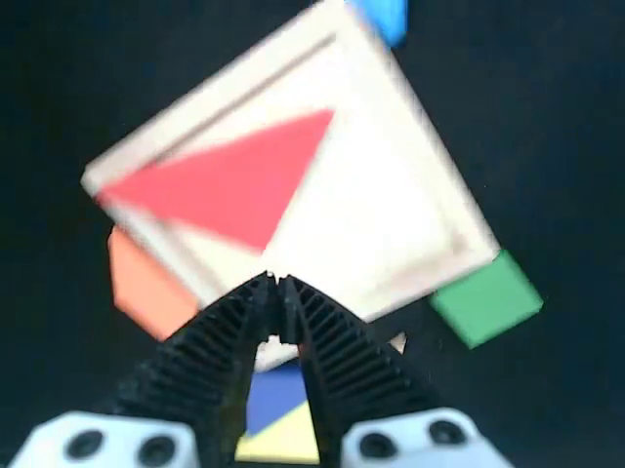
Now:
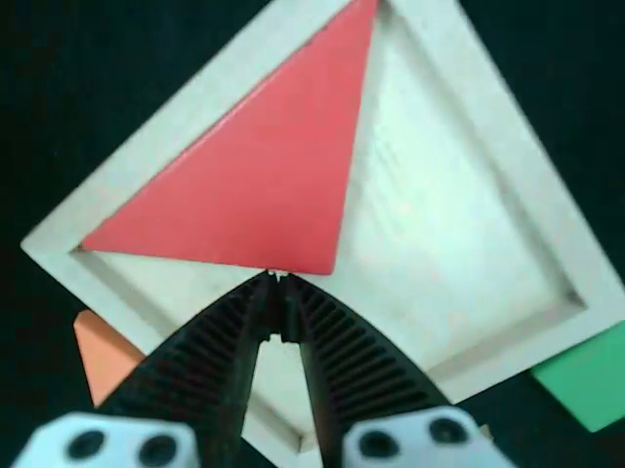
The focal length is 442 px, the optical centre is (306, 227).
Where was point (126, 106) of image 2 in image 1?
[163, 85]
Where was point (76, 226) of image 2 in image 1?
[121, 166]
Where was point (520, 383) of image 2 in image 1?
[430, 312]
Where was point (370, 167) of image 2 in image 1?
[329, 141]
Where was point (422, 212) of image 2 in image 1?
[363, 175]
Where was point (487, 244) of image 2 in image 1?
[406, 201]
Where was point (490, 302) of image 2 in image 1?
[408, 245]
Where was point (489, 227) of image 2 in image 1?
[408, 190]
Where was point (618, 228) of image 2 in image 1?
[499, 199]
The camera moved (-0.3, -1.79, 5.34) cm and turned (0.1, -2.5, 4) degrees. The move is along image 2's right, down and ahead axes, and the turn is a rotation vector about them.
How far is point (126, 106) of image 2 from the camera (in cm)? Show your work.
Match in image 1: (163, 85)
Lens distortion: small
Corrected for the turn = (163, 85) rotated by (-0.1, 2.5, -4) degrees = (175, 97)
Disparity in x = 175 - 126 = 49 px
Pixels from centre = 175 - 306 = -131 px
Depth = (focal length × move right - pixels from centre × move ahead) / disparity = (442 × (-0.3) - (-131) × 5.34) / 49 = (-132.6 - (-699.54)) / 49 = 566.94 / 49 = 11.6 cm
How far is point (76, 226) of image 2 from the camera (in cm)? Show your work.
Match in image 1: (121, 166)
Lens distortion: small
Corrected for the turn = (121, 166) rotated by (-0.1, 2.5, -4) degrees = (140, 180)
Disparity in x = 140 - 76 = 64 px
Pixels from centre = 140 - 306 = -166 px
Depth = (focal length × move right - pixels from centre × move ahead) / disparity = (442 × (-0.3) - (-166) × 5.34) / 64 = (-132.6 - (-886.44)) / 64 = 753.84 / 64 = 11.8 cm
